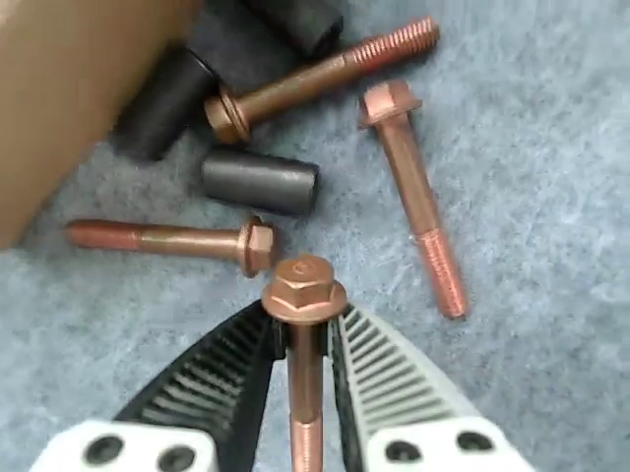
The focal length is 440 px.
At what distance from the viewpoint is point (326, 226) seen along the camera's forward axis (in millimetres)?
151

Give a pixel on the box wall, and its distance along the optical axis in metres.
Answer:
[69, 88], 0.120 metres

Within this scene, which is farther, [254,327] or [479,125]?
[479,125]

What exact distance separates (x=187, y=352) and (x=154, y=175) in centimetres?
7.9

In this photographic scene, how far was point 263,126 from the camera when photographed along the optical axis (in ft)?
0.488

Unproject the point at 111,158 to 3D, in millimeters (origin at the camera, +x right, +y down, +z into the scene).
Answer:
(-71, -27, 156)

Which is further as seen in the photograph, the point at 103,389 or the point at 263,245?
the point at 103,389

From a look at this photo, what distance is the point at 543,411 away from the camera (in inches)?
5.88

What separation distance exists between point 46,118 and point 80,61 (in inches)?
0.75

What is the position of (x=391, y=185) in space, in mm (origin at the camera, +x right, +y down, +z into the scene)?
(26, -17, 147)

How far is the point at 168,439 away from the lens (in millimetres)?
72

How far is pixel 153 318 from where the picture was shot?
0.161 m

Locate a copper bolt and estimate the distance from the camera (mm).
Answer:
(303, 289), 107 mm

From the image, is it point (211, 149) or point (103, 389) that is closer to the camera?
point (211, 149)

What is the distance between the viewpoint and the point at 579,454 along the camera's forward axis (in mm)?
149

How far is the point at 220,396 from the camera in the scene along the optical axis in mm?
87

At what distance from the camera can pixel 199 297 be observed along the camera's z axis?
0.520 ft

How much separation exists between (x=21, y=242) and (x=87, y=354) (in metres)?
0.048

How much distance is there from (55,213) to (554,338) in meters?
0.177
